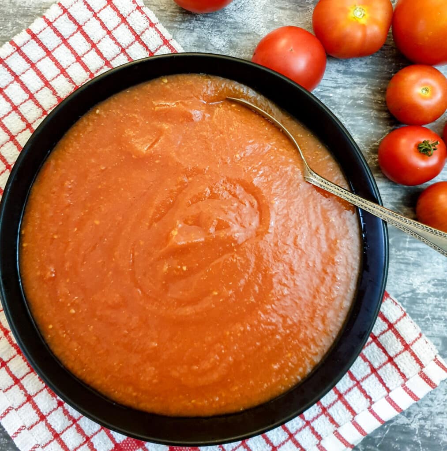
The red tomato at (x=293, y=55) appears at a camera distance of 42 cm.
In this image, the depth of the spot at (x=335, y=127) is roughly 40 cm.
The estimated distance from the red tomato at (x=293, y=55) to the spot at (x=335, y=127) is 6 cm.
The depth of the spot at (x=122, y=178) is 38 cm.
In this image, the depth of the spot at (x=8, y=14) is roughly 44 cm.
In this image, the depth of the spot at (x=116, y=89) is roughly 40 cm.
